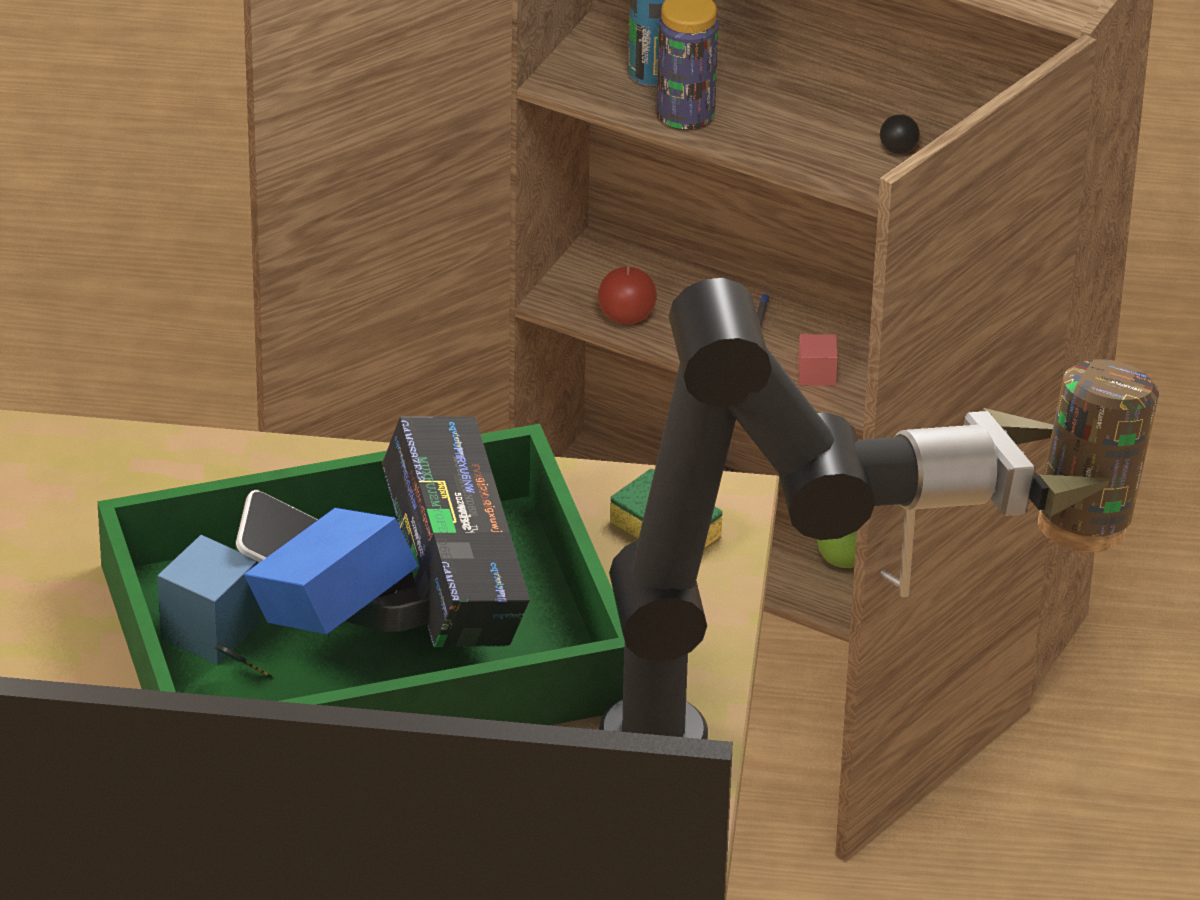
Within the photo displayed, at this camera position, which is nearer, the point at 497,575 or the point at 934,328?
the point at 497,575

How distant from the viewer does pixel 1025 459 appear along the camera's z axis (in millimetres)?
4095

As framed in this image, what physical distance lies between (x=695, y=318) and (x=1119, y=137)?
1.407m

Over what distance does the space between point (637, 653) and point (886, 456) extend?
278 millimetres

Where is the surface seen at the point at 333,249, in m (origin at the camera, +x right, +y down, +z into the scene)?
(-0.287, -0.216, 5.500)

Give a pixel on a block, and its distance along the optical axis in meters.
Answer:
(207, 599), 4.339 meters

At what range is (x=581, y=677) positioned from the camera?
431.2 centimetres

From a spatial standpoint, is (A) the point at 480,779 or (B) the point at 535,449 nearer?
(A) the point at 480,779

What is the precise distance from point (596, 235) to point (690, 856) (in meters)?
2.003

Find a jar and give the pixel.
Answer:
(1100, 448)

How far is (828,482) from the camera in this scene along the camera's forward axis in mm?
4027

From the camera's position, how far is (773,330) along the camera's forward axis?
5700 mm

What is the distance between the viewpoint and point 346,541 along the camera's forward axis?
430.8cm

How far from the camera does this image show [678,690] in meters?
4.235

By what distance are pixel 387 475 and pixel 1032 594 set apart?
1.303m

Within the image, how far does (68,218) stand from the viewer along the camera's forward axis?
6344mm

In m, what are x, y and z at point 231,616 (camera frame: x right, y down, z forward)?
(-0.316, 0.143, 4.372)

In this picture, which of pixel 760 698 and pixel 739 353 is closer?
pixel 739 353

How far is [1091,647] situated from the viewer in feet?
18.949
